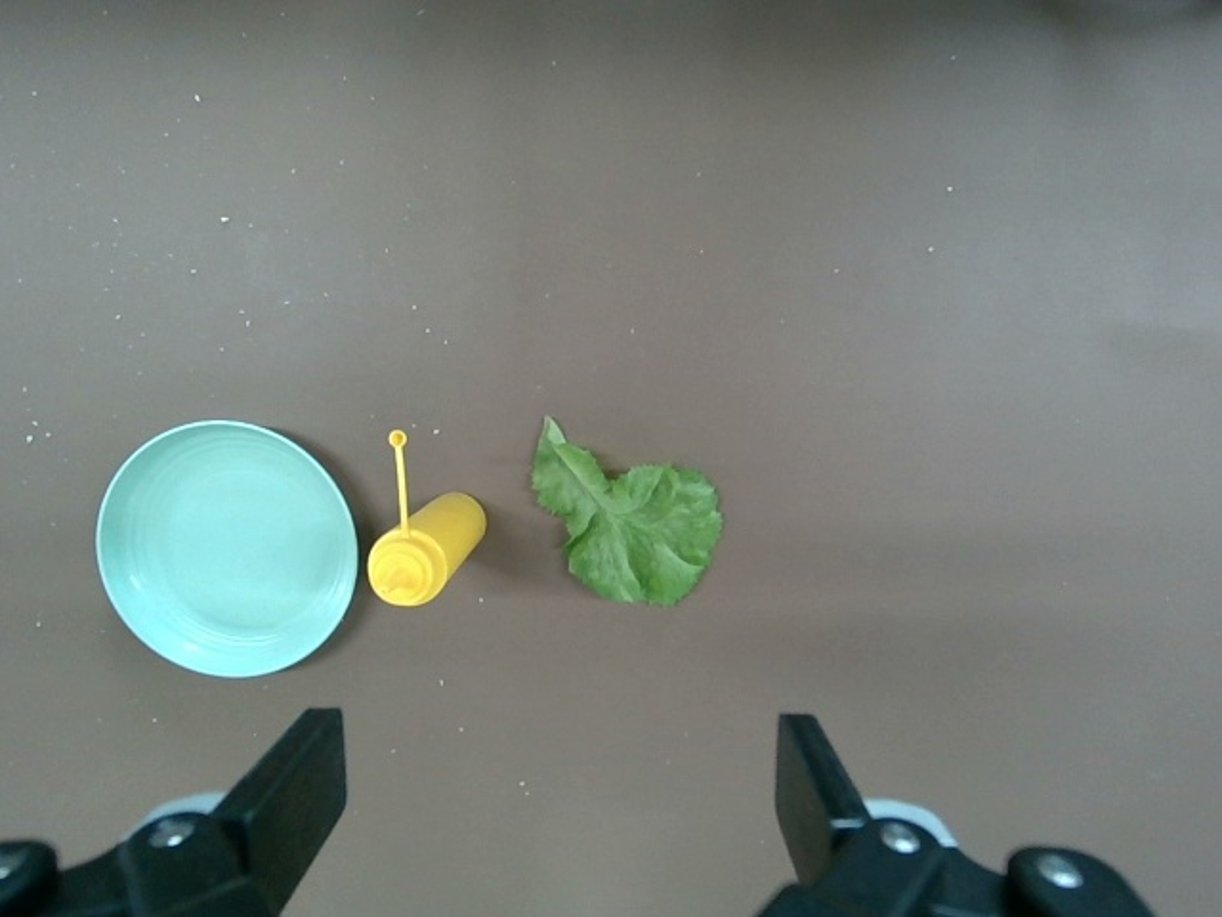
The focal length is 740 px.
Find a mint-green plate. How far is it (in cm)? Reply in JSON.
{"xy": [226, 533], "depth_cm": 57.2}
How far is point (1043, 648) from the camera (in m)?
0.59
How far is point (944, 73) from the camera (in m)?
0.54
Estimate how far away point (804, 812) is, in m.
0.12
